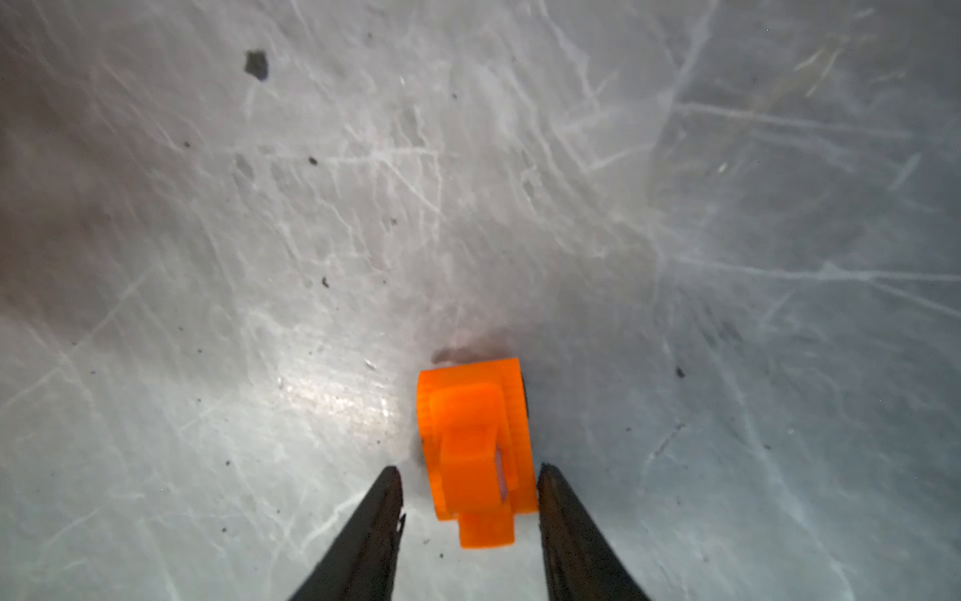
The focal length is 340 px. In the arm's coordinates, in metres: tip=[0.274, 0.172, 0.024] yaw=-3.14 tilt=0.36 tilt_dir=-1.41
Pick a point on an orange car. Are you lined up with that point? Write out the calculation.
Orange car: pixel (474, 442)
Spot straight below the gripper: (465, 483)
Gap right in the picture ≈ 0.003 m
Gap up in the picture ≈ 0.020 m
Picture right, in the arm's axes = (cos(yaw), sin(yaw)) = (cos(-3.14), sin(-3.14)) = (-1.000, -0.002)
Picture up, in the arm's axes = (-sin(yaw), cos(yaw)) = (0.002, -1.000)
Move = gap right × picture right + gap up × picture up = 0.003 × (-1.000, -0.002) + 0.020 × (0.002, -1.000) = (-0.003, -0.020) m
Goal = tip + move = (0.274, 0.172) + (-0.003, -0.020) = (0.271, 0.152) m
Distance to move = √((-0.003)² + (-0.020)²) = 0.02022 m
Lined up (within 0.02 m)? 0.02022 ≥ 0.02, so no
